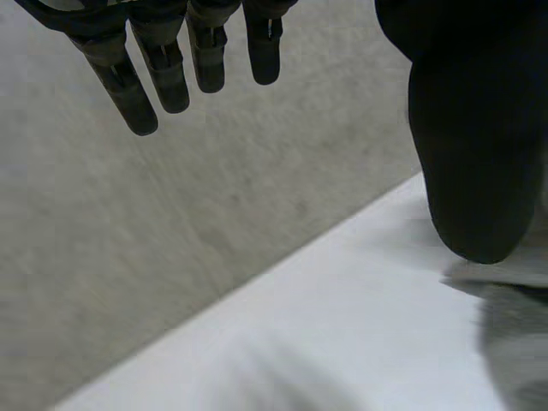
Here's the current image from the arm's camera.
Ranking the surface at column 95, row 261 and the surface at column 357, row 344 by distance from the camera, which comes out farther? Tell me briefly. Farther: the surface at column 95, row 261
What depth does the camera see the surface at column 305, row 194 at (inches)? A rough figure will do. Tell me briefly. Around 27 in.
Depth to the surface at column 425, row 353, please. Answer in inches. A rough figure will do. Tell me briefly. 10 in, roughly.
Please tell me the depth of the surface at column 36, row 395 as seen from the camera. Answer in inches. A rough figure will do. Tell me briefly. Somewhere near 19 in.
